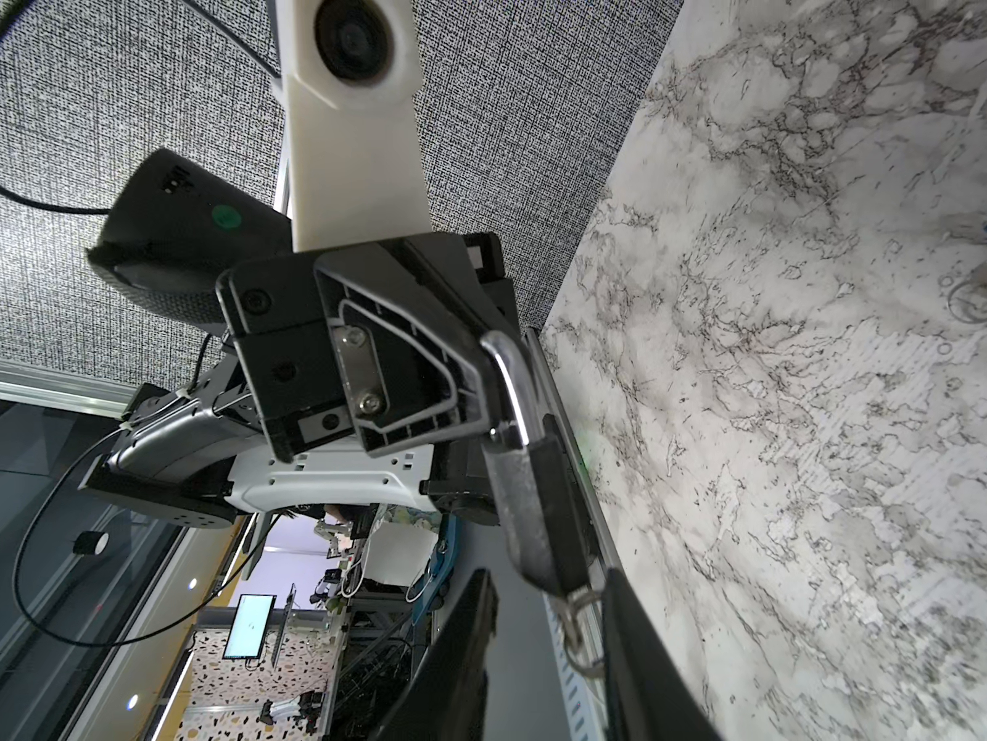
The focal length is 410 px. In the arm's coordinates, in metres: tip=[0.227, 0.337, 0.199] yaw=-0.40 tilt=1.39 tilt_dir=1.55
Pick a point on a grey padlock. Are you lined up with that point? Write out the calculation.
Grey padlock: at (532, 501)
Going straight down, the gripper lands at: (967, 639)
Error right in the picture ≈ 0.022 m (measured in the arm's xy plane; from this camera angle, the point appears left of the landing spot)
Error up in the picture ≈ 0.009 m
Picture right, in the arm's axes = (cos(yaw), sin(yaw)) = (cos(-0.40), sin(-0.40)) = (0.921, -0.389)
Picture up, in the arm's axes = (-sin(yaw), cos(yaw)) = (0.389, 0.921)
Move = error right · picture right + error up · picture up = 0.022 · (0.921, -0.389) + 0.009 · (0.389, 0.921) = (0.024, 0.000) m
Target = tip + move = (0.227, 0.337) + (0.024, 0.000) = (0.251, 0.337) m
Length of the move = √(0.024² + 0.000²) = 0.024 m
Lined up (within 0.02 m)? 0.024 ≥ 0.02, so no
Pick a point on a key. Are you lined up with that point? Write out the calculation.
Key: at (574, 599)
Going straight down, the gripper lands at: (967, 639)
Error right in the picture ≈ 0.015 m (measured in the arm's xy plane; from this camera angle, the point appears left of the landing spot)
Error up in the picture ≈ -0.005 m (measured in the arm's xy plane; from this camera angle, the point appears above the landing spot)
Picture right, in the arm's axes = (cos(yaw), sin(yaw)) = (cos(-0.40), sin(-0.40)) = (0.921, -0.389)
Picture up, in the arm's axes = (-sin(yaw), cos(yaw)) = (0.389, 0.921)
Move = error right · picture right + error up · picture up = 0.015 · (0.921, -0.389) + (-0.005) · (0.389, 0.921) = (0.012, -0.010) m
Target = tip + move = (0.227, 0.337) + (0.012, -0.010) = (0.239, 0.327) m
Length of the move = √(0.012² + (-0.010)²) = 0.016 m
Lined up (within 0.02 m)? 0.016 < 0.02, so yes
